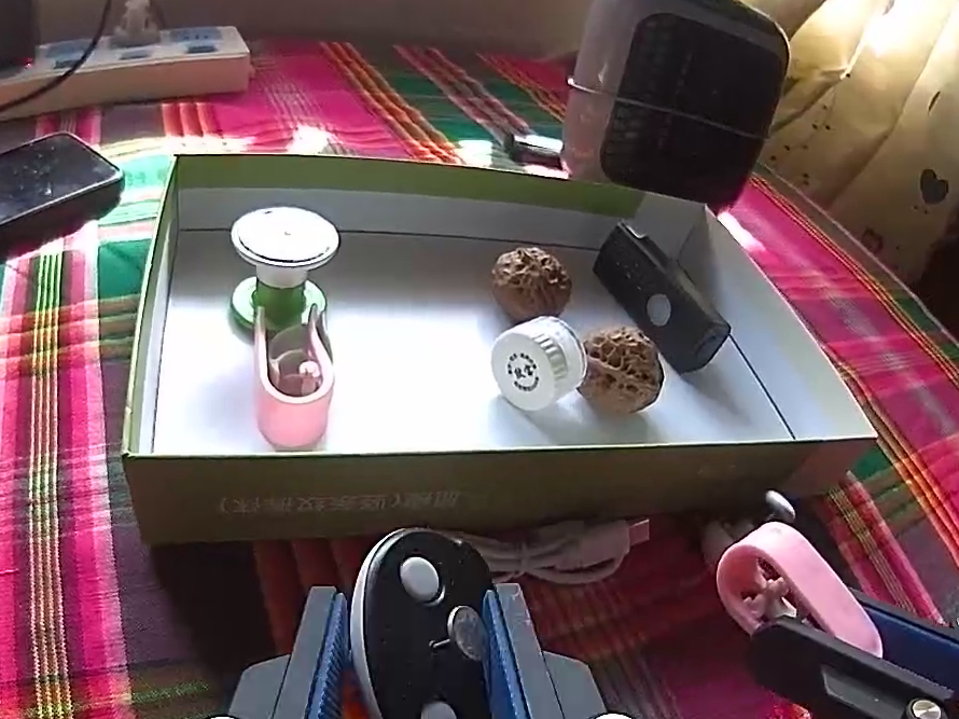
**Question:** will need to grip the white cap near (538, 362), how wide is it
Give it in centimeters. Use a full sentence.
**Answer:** The physical width of the white cap near (538, 362) comes out to 3.0cm.

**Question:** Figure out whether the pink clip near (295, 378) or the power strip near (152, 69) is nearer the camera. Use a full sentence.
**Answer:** Looking at the power strip near (152, 69) and the pink clip near (295, 378), what sits nearer the lens is the pink clip.

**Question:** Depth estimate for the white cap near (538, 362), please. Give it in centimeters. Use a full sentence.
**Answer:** From the viewpoint of this photo, the white cap near (538, 362) is 20.1cm away.

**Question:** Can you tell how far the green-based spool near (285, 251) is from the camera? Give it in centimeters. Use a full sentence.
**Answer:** The depth of the green-based spool near (285, 251) is 19.6cm.

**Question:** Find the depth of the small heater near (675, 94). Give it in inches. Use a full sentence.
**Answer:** From the lens, the small heater near (675, 94) is about 11.2in away.

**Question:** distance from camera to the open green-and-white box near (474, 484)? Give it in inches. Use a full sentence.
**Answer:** The estimated depth of the open green-and-white box near (474, 484) from the camera is 6.4in.

